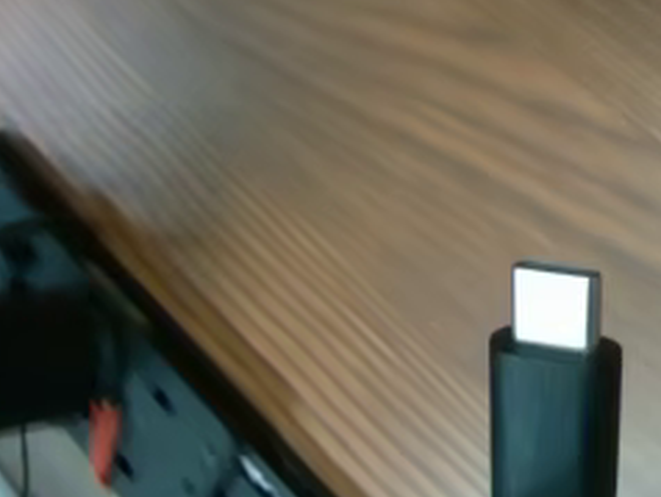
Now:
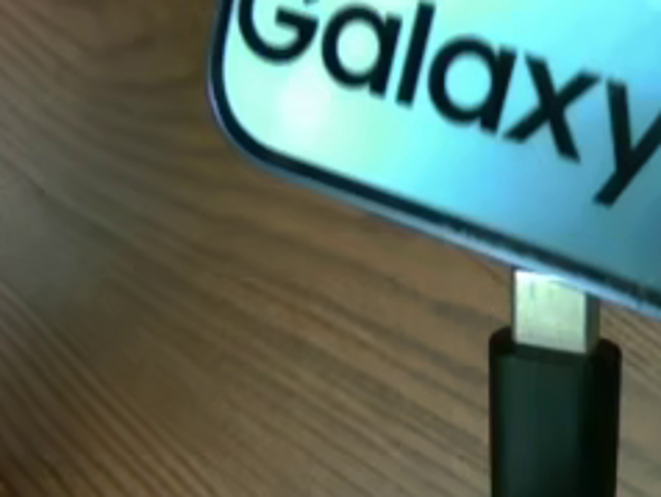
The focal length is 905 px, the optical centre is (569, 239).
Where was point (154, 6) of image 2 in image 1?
out of view
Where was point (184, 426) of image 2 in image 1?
[312, 209]
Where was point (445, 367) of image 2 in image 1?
[529, 155]
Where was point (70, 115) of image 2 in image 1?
out of view
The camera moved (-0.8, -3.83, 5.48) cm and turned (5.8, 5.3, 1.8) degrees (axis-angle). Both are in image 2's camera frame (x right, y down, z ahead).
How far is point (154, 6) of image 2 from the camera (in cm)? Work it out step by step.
Same point in image 1: out of view, so can't triangulate
Estimated depth ≈ 35.2 cm
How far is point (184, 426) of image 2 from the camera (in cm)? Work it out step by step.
Same point in image 1: (312, 209)
Lens distortion: small
Corrected for the turn = (312, 209) rotated by (-5.8, -5.3, -1.8) degrees = (219, 311)
Shift in y = 311 − 426 = -115 px
Pixels from centre = 311 − 239 = 72 px
Depth = (focal length × move down − pixels from centre × move ahead) / shift = (905 × (-3.83) − 72 × 5.48) / (-115) = (-3466.15 − 394.56) / (-115) = -3860.71 / (-115) = 33.6 cm
